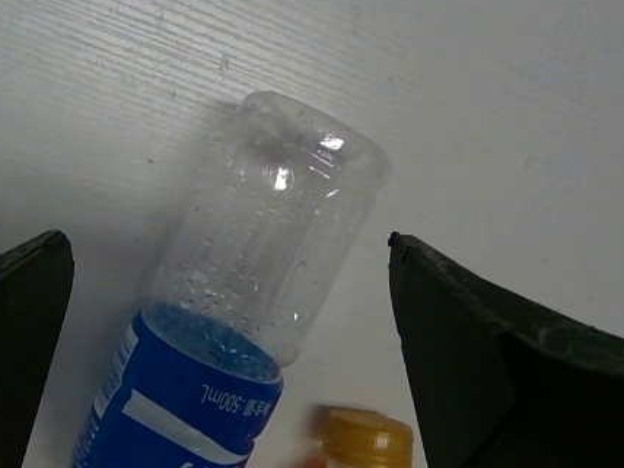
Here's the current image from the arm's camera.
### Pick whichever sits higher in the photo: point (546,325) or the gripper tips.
the gripper tips

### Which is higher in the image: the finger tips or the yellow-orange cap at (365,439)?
the finger tips

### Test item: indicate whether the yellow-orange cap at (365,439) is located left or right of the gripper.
right

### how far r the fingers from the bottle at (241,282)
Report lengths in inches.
roughly 4.3 inches

